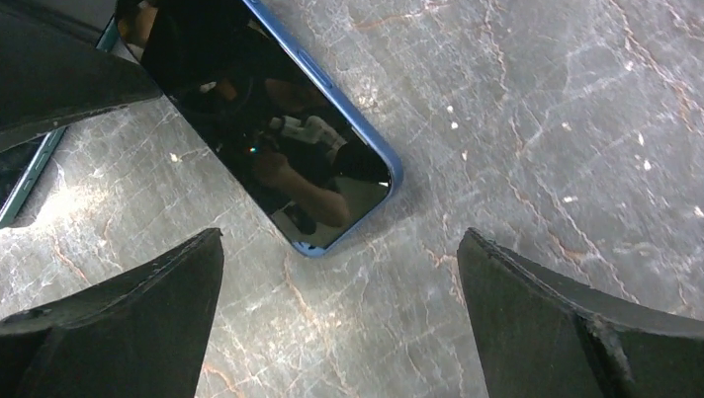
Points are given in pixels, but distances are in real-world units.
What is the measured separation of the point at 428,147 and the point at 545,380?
115 millimetres

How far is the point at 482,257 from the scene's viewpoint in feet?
0.410

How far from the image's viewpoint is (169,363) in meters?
0.103

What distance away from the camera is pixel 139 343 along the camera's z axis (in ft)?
0.288

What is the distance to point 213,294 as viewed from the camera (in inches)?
5.38

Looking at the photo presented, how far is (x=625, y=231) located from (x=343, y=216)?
0.115 m

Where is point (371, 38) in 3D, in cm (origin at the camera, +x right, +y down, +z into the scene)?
(0.8, -7.2, 18.8)

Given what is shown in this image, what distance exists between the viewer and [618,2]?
6.74 inches

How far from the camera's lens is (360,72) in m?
0.189

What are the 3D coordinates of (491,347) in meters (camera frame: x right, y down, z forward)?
(0.038, 0.041, 0.118)

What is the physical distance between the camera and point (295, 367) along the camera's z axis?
20.0cm

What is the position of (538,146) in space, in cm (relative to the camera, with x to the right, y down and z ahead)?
(7.8, -2.2, 17.8)

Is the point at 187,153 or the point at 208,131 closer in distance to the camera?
the point at 208,131

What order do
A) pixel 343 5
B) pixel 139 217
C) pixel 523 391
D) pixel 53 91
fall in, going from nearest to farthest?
pixel 523 391, pixel 53 91, pixel 343 5, pixel 139 217

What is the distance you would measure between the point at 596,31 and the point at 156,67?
7.31 inches

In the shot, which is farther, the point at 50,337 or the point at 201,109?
the point at 201,109

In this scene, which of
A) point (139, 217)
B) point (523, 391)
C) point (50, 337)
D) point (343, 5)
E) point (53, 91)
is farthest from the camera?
point (139, 217)

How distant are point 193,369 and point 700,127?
20.3 cm

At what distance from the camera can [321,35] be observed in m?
0.191

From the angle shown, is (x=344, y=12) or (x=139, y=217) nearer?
(x=344, y=12)

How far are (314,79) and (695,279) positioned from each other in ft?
0.551

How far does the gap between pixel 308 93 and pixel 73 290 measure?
16.7 cm

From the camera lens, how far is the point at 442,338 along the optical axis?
188 mm
